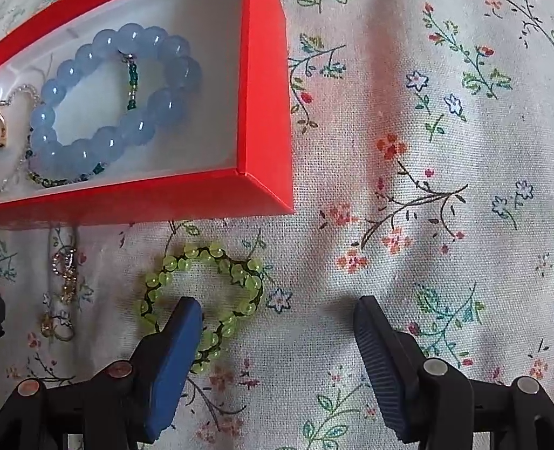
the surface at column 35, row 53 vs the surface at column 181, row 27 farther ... The surface at column 35, row 53
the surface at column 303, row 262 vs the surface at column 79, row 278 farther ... The surface at column 79, row 278
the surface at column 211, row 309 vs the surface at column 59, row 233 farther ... The surface at column 59, row 233
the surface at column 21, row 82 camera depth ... 12.7 centimeters
